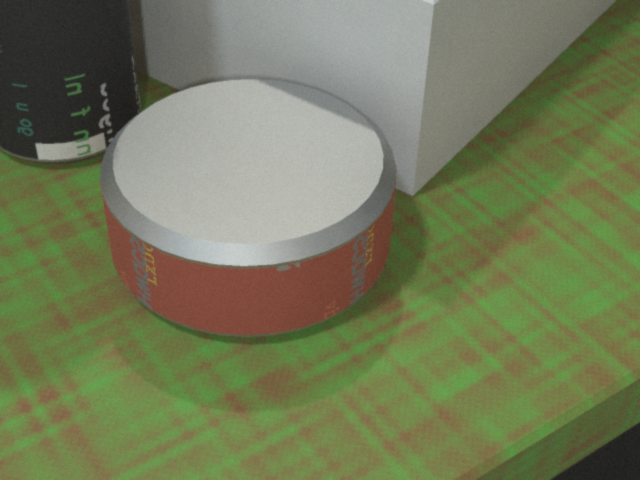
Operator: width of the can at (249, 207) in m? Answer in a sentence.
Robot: My estimate is 0.080 m.
